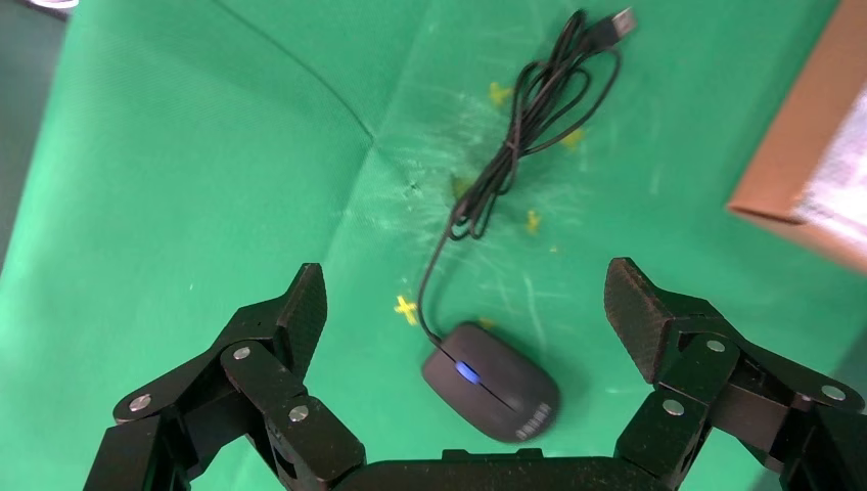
Q1. narrower than 0.03m, the black mouse? (yes/no)
A1. No

